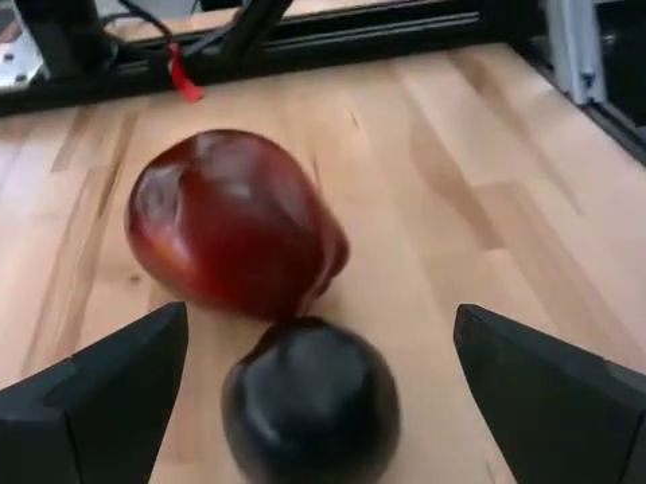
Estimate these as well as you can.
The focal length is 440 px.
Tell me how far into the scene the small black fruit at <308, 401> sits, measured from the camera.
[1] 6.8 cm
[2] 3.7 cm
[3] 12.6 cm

3

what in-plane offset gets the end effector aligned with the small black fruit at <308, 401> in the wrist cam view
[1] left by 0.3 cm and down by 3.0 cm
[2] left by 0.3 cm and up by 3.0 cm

1

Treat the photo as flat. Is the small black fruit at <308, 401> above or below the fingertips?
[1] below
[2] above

1

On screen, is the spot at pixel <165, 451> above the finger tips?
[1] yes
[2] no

2

